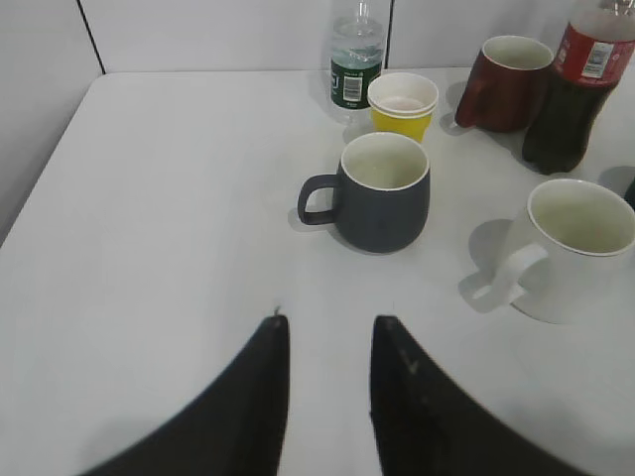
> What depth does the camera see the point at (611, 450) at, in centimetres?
That's 32.6 centimetres.
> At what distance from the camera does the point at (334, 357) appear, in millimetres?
374 millimetres from the camera.
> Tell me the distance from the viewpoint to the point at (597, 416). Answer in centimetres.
I'd say 34.3 centimetres.
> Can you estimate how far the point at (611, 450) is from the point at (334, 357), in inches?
Close to 7.7 inches.
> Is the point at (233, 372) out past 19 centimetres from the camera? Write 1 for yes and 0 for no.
0
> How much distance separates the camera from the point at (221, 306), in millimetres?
About 406 millimetres.
